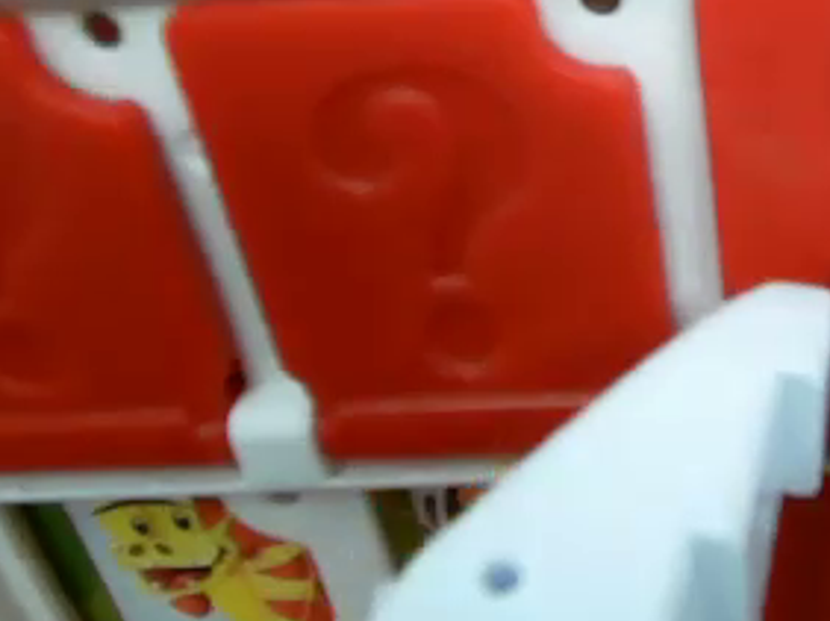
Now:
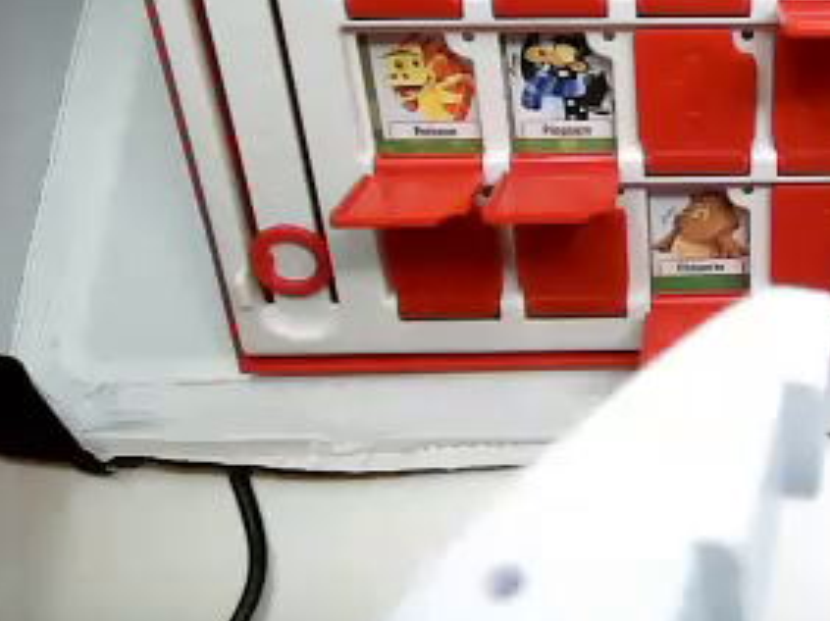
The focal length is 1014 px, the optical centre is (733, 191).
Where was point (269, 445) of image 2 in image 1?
out of view
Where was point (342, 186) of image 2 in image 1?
out of view
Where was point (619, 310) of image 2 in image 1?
out of view
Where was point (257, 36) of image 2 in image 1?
out of view
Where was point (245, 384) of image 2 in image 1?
out of view
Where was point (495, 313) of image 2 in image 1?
out of view
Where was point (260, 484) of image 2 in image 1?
out of view
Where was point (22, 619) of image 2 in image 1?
out of view
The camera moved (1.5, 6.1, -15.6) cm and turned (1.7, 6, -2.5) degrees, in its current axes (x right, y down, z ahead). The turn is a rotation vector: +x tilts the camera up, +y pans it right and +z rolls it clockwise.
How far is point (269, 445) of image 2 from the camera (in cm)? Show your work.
In image 1: out of view, so can't triangulate
Depth by eye ≈ 27.0 cm
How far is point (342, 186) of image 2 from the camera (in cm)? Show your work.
In image 1: out of view, so can't triangulate
Depth by eye ≈ 24.5 cm
